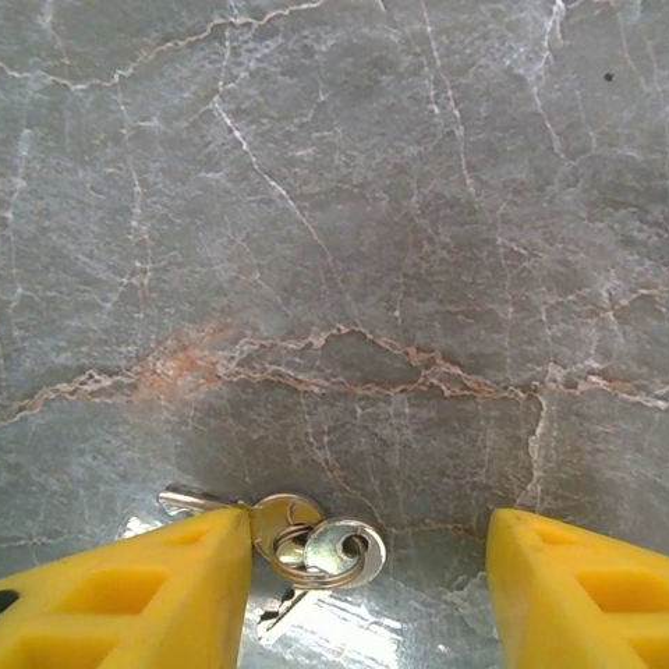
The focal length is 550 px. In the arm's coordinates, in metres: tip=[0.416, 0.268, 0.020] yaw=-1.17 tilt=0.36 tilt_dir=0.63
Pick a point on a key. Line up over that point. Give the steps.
Key: at (314, 547)
Going straight down, the gripper lands at: (370, 532)
Error right in the image: about -0.010 m
Error up in the image: about -0.002 m
Image right, in the arm's axes = (cos(yaw), sin(yaw)) = (cos(-1.17), sin(-1.17)) = (0.390, -0.921)
Image up, in the arm's axes = (-sin(yaw), cos(yaw)) = (0.921, 0.390)
Move = error right * image right + error up * image up = -0.010 * (0.390, -0.921) + (-0.002) * (0.921, 0.390) = (-0.006, 0.008) m
New position = tip + move = (0.416, 0.268) + (-0.006, 0.008) = (0.410, 0.276) m
Distance to move = sqrt((-0.006)^2 + 0.008^2) = 0.010 m
Lined up before the move (within 0.02 m)? 0.010 < 0.02, so yes
